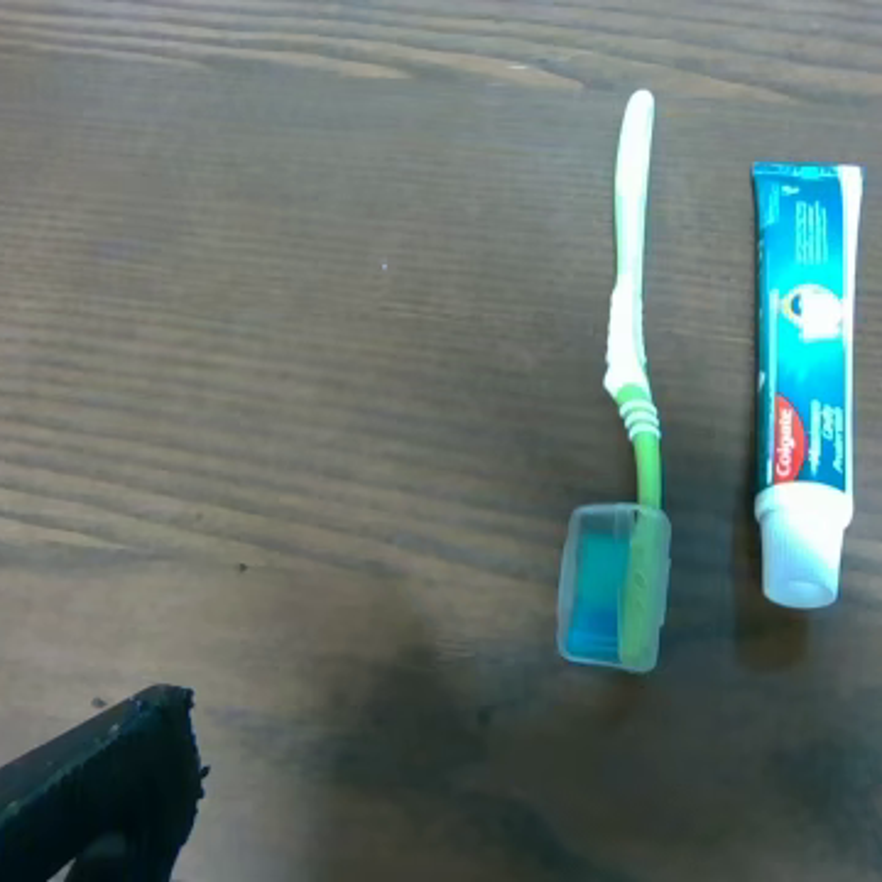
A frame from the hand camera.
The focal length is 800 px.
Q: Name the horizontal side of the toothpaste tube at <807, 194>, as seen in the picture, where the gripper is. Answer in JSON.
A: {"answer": "left"}
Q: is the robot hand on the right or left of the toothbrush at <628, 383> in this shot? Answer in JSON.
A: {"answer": "left"}
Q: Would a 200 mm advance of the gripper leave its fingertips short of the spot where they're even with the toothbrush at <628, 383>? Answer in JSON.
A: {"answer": false}
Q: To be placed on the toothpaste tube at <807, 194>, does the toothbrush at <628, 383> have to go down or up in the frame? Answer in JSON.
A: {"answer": "up"}
